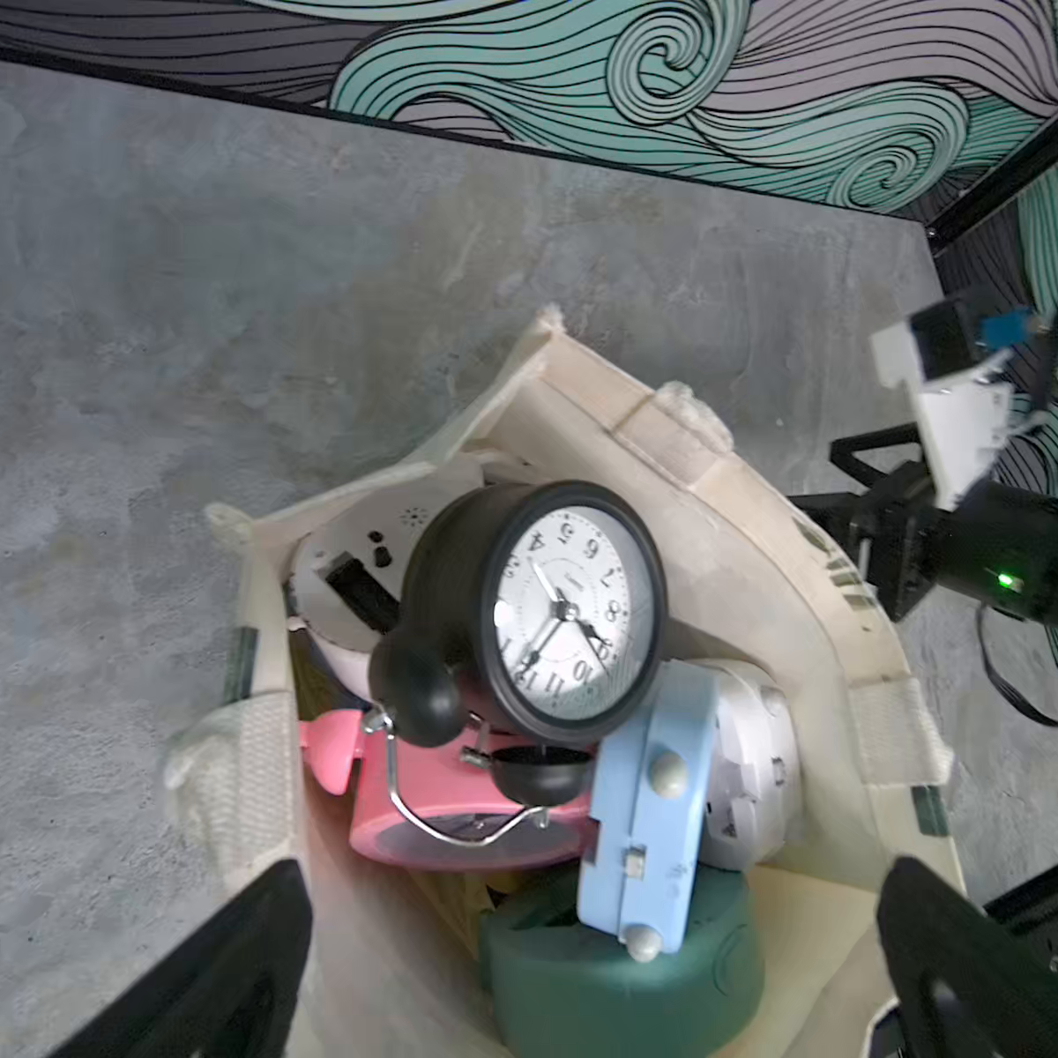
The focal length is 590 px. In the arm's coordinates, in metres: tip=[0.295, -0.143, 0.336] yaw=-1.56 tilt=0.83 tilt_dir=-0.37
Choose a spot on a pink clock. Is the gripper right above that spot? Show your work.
Pink clock: at (450, 799)
Going straight down, the gripper lands at: (455, 791)
Error right in the image ≈ -0.001 m
Error up in the image ≈ -0.002 m
Image right, in the arm's axes = (cos(yaw), sin(yaw)) = (cos(-1.56), sin(-1.56)) = (0.011, -1.000)
Image up, in the arm's axes = (-sin(yaw), cos(yaw)) = (1.000, 0.011)
Move = error right × image right + error up × image up = -0.001 × (0.011, -1.000) + (-0.002) × (1.000, 0.011) = (-0.002, 0.001) m
Goal = tip + move = (0.295, -0.143) + (-0.002, 0.001) = (0.293, -0.142) m
Distance to move = √((-0.002)² + 0.001²) = 0.002 m
Lined up (within 0.02 m)? 0.002 < 0.02, so yes
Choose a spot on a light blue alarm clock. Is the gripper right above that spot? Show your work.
Light blue alarm clock: at (656, 755)
Going straight down, the gripper lands at: (455, 791)
Error right in the image ≈ 0.060 m
Error up in the image ≈ 0.012 m
Image right, in the arm's axes = (cos(yaw), sin(yaw)) = (cos(-1.56), sin(-1.56)) = (0.011, -1.000)
Image up, in the arm's axes = (-sin(yaw), cos(yaw)) = (1.000, 0.011)
Move = error right × image right + error up × image up = 0.060 × (0.011, -1.000) + 0.012 × (1.000, 0.011) = (0.013, -0.060) m
Goal = tip + move = (0.295, -0.143) + (0.013, -0.060) = (0.308, -0.203) m
Distance to move = √(0.013² + (-0.060)²) = 0.061 m
Lined up (within 0.02 m)? 0.061 ≥ 0.02, so no
